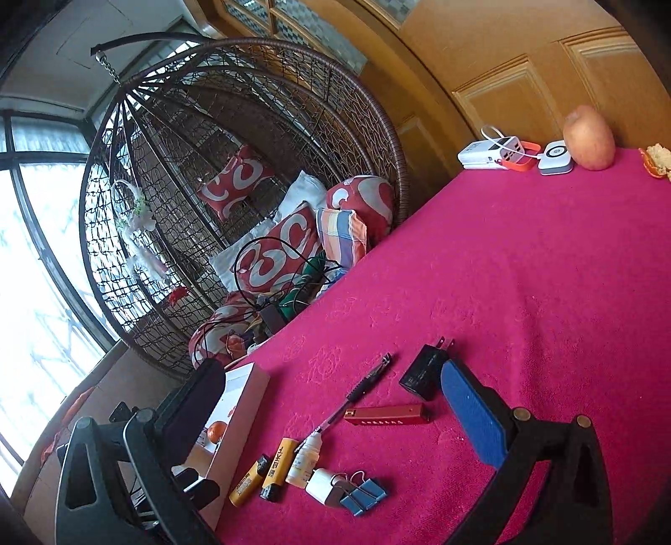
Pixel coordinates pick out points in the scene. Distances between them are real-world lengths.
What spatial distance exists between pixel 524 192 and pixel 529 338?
242mm

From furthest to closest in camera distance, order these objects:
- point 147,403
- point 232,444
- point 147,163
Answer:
point 147,163 → point 147,403 → point 232,444

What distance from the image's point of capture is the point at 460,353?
0.201 meters

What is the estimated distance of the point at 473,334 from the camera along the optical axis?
20.5 centimetres

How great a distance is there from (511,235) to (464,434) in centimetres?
22.8

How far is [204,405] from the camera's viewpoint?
83 mm

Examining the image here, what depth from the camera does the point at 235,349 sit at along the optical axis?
0.600 metres

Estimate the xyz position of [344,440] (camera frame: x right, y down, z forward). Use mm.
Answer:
(12, 150, 214)

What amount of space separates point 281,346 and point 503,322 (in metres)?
0.390

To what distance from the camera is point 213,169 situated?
95.0cm

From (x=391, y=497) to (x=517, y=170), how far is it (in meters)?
0.476

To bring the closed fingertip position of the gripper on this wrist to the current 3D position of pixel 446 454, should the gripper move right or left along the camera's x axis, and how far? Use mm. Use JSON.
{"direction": "right", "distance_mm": 79}

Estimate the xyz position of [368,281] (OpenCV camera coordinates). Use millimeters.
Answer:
(58, -3, 427)

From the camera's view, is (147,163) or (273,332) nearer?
(273,332)

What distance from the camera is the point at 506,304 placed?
197 mm

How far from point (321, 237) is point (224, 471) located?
26.22 inches

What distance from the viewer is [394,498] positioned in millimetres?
136

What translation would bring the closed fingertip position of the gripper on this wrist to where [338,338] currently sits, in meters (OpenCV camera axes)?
(0.007, 0.041, 0.233)

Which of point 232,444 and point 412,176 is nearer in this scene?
point 232,444

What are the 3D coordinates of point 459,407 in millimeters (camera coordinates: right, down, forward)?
(51, 50, 87)

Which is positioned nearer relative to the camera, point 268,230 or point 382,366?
point 382,366

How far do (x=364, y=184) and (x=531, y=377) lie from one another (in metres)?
0.481

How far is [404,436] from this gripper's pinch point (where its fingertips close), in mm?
115

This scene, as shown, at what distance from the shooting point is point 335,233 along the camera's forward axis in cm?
60.2

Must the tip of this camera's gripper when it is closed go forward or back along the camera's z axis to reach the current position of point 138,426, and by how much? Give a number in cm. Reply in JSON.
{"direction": "back", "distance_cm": 7.4}

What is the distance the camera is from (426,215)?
1.486 ft

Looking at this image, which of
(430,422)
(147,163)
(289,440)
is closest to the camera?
(430,422)
